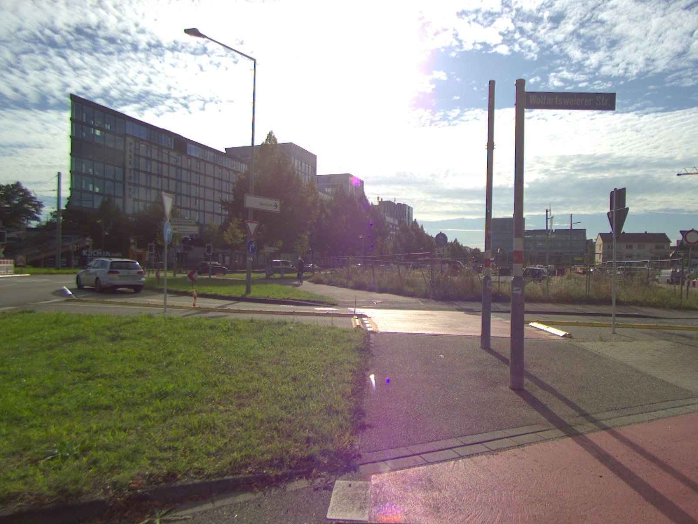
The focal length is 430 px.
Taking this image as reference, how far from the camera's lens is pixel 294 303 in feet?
50.2

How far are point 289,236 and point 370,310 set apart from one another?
3319cm

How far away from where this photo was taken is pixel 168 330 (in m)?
7.53

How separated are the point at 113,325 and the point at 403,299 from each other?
11132mm

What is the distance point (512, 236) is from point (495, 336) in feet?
12.6

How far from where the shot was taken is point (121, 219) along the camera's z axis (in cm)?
7114

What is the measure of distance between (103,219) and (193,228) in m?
41.7

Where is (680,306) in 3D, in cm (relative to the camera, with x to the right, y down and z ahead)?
(1322, 170, 1643)

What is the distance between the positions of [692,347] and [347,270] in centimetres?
2334

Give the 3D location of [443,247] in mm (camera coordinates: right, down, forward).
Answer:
(4313, -632, 19341)

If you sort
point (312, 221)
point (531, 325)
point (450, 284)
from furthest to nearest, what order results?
point (312, 221)
point (450, 284)
point (531, 325)

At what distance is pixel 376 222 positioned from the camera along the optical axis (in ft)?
238

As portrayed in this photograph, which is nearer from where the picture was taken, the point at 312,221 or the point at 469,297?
the point at 469,297

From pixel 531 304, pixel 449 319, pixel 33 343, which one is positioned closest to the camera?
pixel 33 343

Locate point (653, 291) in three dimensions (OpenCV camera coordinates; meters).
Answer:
(12.72, 1.19, 17.26)

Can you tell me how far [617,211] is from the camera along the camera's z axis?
957cm

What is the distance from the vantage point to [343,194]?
2546 inches

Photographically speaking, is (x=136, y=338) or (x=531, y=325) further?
(x=531, y=325)

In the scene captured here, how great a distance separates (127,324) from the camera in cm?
793

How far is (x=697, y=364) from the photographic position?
5.94 meters

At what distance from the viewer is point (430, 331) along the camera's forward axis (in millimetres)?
8847

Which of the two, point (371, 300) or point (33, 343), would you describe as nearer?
point (33, 343)

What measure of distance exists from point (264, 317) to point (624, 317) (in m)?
10.3
